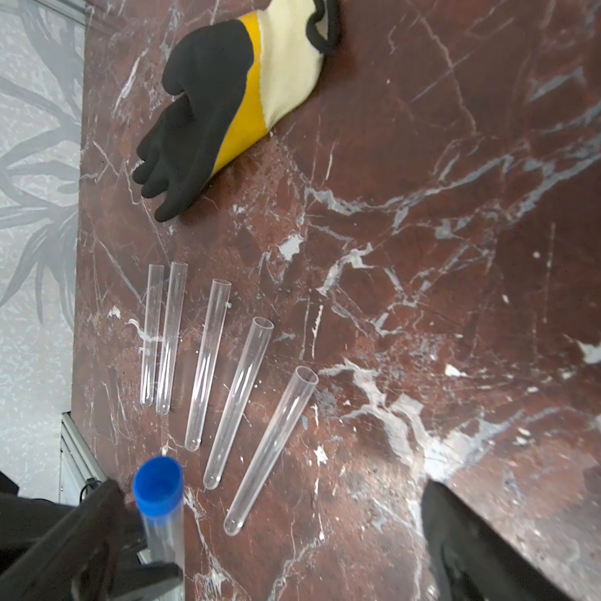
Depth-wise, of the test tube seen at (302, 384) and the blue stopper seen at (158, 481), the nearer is the blue stopper.
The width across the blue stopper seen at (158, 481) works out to 0.016m.
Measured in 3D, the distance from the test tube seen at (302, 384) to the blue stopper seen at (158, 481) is 0.123m.
